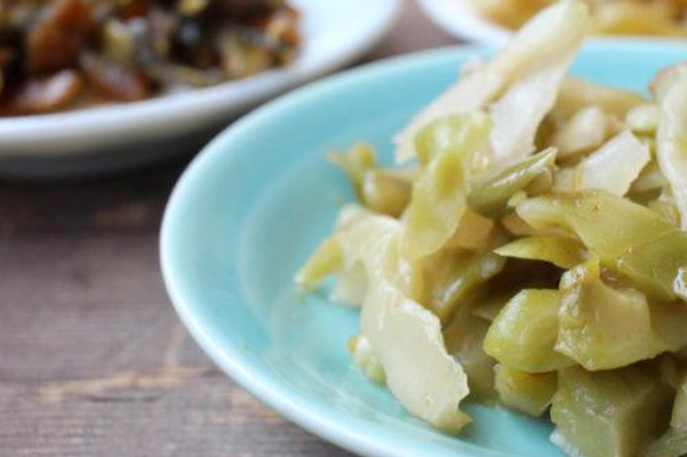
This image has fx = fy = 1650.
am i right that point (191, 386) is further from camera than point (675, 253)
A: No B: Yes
B
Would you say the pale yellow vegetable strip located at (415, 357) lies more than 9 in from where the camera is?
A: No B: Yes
B
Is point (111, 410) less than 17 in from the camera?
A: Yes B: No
A
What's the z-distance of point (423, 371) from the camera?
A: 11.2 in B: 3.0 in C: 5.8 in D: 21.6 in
A
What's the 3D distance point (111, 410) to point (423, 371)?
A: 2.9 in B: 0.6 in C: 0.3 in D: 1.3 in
A
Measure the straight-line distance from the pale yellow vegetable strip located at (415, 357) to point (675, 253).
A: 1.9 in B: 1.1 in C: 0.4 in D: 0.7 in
A
